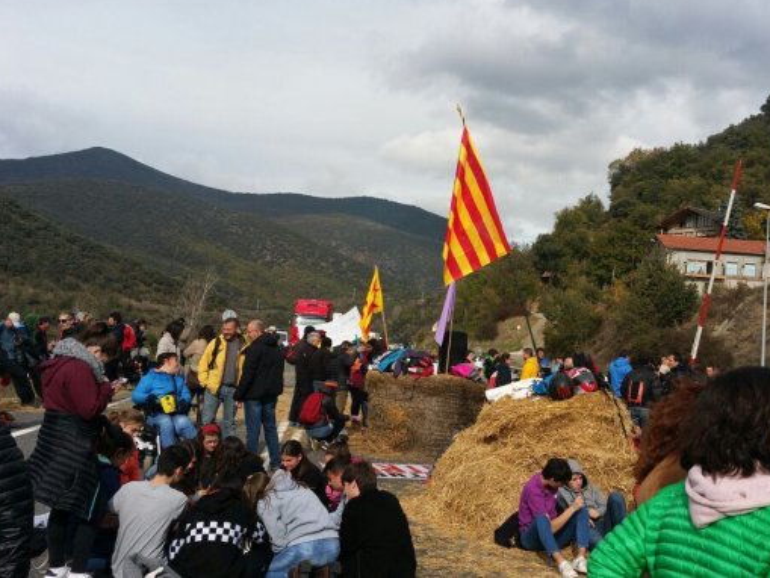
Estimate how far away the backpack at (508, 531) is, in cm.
872.7
